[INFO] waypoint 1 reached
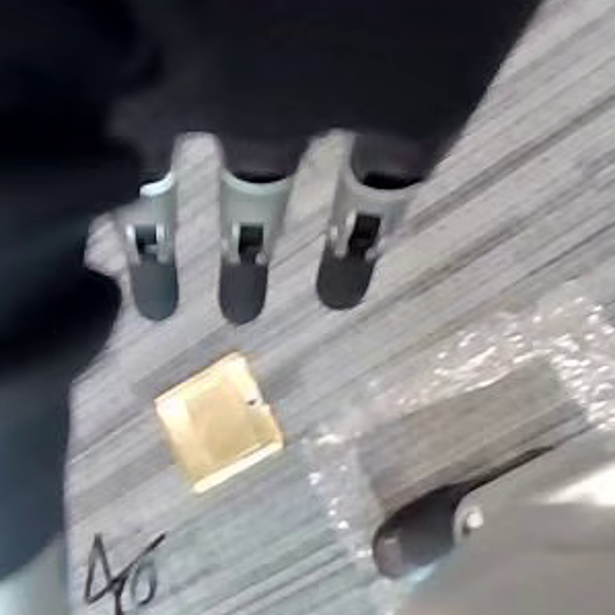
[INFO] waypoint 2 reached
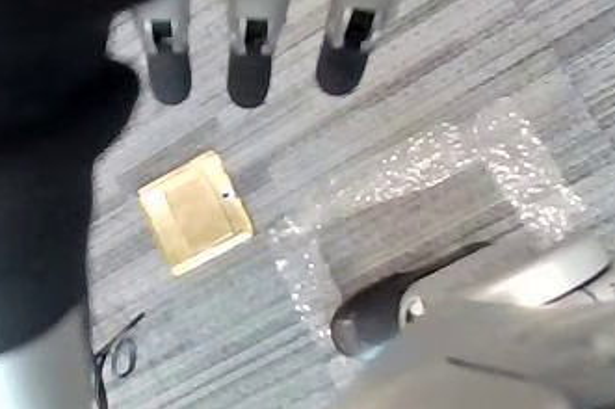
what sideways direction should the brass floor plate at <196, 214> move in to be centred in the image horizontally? right
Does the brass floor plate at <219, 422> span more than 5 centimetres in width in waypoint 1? Yes
